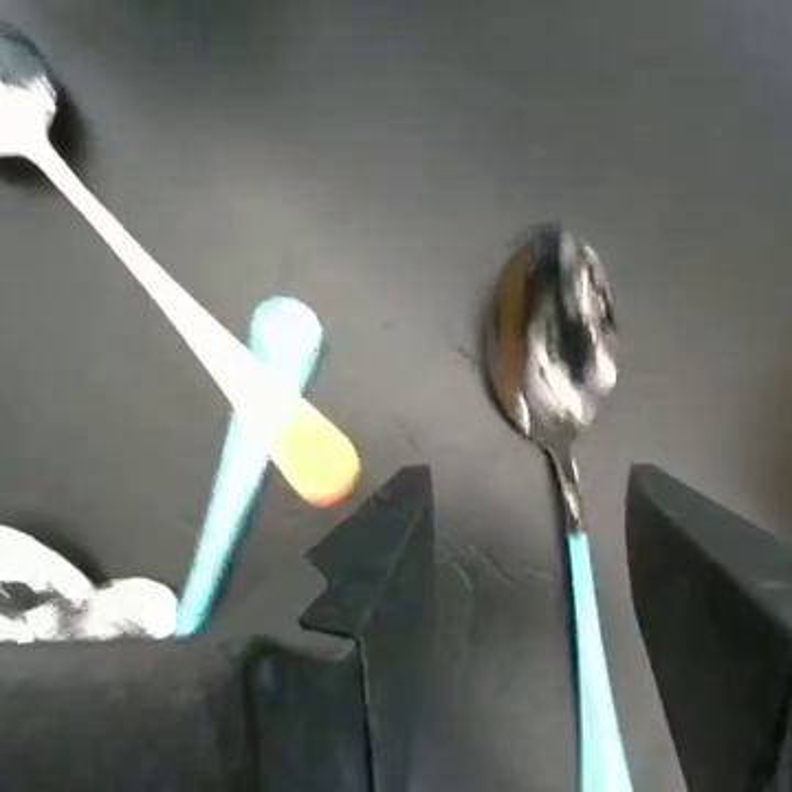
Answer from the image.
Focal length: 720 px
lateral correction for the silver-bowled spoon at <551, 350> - Right.
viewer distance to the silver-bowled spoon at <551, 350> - 0.182 metres.
